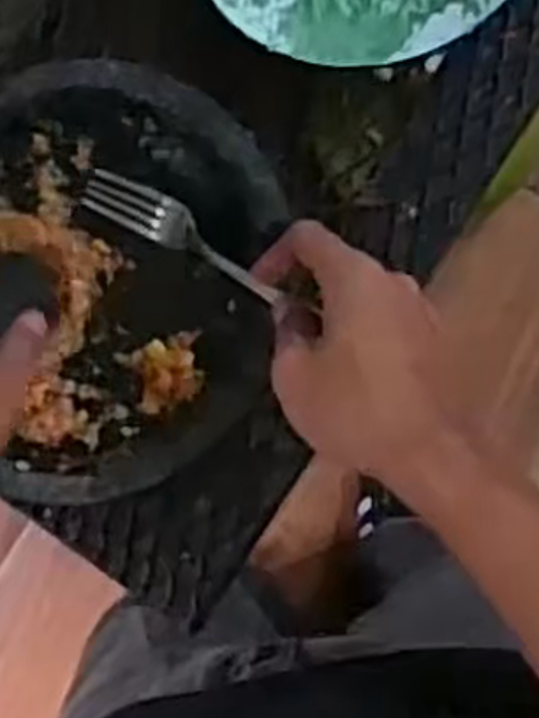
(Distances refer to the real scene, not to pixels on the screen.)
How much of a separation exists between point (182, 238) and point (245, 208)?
0.150 feet

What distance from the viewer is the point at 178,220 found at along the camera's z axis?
2.068 ft

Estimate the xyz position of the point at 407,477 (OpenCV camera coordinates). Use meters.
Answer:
(0.053, 0.046, 0.479)

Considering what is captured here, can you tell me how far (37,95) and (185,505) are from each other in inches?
9.83

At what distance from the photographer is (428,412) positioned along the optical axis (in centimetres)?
51.3

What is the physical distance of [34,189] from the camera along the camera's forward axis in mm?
689

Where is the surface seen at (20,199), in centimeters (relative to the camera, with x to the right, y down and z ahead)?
(-14.5, -9.2, 68.9)

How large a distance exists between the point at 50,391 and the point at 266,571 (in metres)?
0.81

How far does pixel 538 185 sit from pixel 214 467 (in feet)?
2.80

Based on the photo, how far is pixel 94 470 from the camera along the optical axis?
0.64 meters

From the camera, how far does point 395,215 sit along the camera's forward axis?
0.69 metres

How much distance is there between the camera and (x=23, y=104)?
678 mm

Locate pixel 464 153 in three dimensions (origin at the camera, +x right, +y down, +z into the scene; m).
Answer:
(0.111, -0.117, 0.689)

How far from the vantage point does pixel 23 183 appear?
68.8 cm

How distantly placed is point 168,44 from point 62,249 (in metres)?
0.16

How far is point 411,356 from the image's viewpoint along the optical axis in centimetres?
51.4

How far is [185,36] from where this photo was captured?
74.2 centimetres
